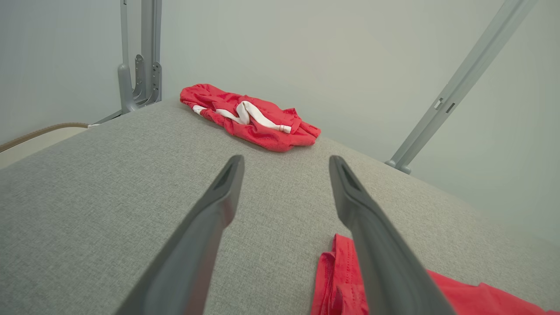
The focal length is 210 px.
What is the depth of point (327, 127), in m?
0.721
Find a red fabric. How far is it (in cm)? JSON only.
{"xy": [203, 95], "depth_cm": 38.4}
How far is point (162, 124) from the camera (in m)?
0.319
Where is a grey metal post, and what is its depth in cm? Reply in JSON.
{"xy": [498, 33], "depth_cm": 49.6}
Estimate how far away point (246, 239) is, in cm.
21.3
